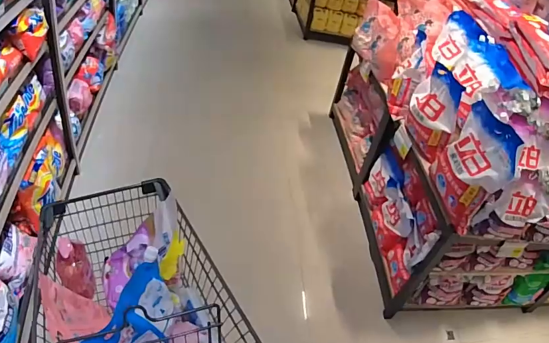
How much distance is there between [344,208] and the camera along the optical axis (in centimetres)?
231.5

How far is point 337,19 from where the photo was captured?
4002 millimetres

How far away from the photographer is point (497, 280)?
5.676 feet

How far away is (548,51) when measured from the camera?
4.363ft

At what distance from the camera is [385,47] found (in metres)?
2.01

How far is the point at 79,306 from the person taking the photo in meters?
0.92

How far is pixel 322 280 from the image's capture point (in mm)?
1892

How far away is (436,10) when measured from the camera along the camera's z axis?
1.98 meters

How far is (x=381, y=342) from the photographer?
1.80m
